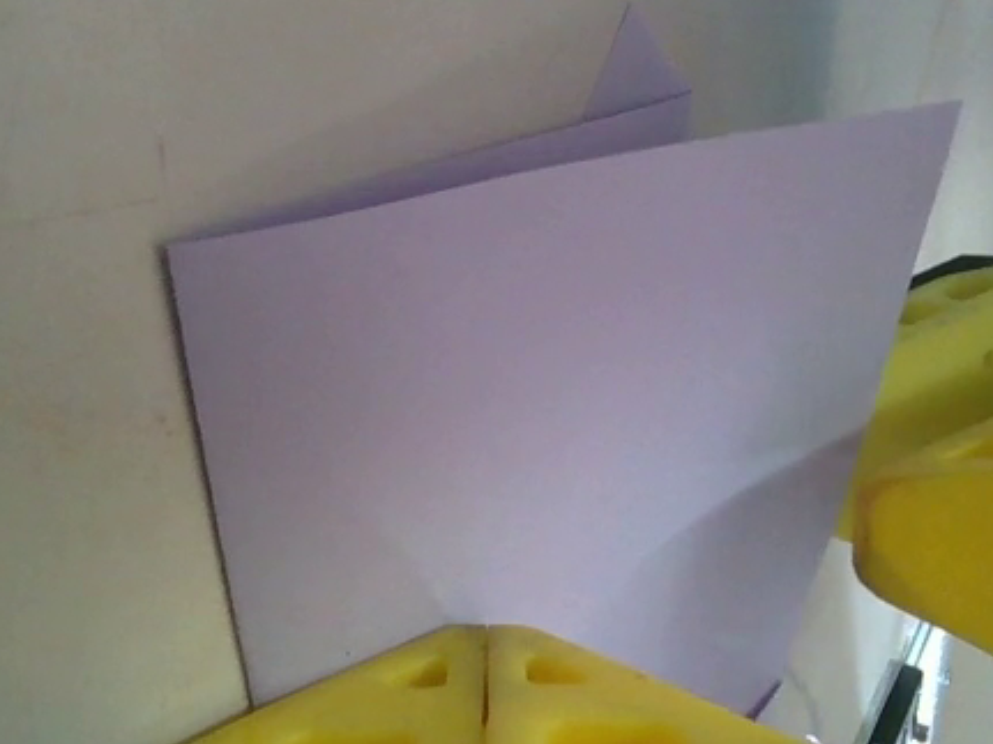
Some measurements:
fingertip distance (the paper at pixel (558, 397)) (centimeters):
3.0
